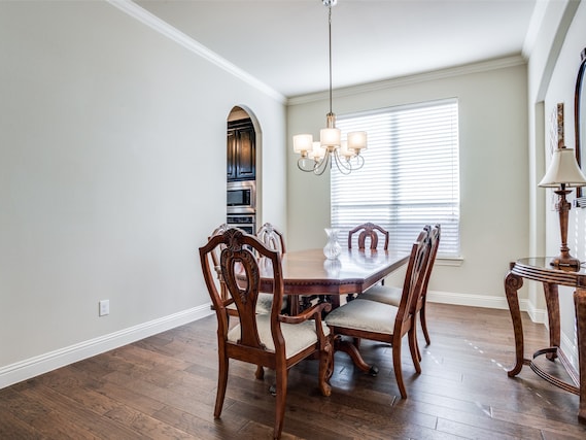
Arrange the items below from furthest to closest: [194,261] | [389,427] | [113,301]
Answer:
[194,261] → [113,301] → [389,427]

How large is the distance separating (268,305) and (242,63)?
9.42ft

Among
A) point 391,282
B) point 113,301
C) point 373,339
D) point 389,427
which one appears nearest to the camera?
point 389,427

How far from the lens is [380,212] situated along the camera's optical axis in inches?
183

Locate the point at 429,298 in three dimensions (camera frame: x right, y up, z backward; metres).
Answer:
(1.69, -0.97, -4.35)

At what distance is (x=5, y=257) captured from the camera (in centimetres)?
218

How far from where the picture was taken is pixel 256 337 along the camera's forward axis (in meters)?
1.72

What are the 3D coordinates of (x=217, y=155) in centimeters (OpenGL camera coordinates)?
(-85, 73, -397)

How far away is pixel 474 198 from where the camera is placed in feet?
13.5

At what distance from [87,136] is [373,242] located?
9.10 feet

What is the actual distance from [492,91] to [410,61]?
1005mm

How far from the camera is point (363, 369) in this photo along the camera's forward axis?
7.41 feet

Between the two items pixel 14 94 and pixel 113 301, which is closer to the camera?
pixel 14 94

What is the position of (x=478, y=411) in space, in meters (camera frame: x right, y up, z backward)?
(0.98, -1.01, -1.86)

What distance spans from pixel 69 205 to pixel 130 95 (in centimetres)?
108

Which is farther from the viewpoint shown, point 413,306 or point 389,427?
point 413,306

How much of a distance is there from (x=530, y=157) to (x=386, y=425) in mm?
3309

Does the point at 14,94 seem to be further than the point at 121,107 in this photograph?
No

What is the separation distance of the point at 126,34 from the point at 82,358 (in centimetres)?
260

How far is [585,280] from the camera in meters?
1.68

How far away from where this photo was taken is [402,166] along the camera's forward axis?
14.8 ft

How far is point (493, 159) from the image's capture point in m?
4.03

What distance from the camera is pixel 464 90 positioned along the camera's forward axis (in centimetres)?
418
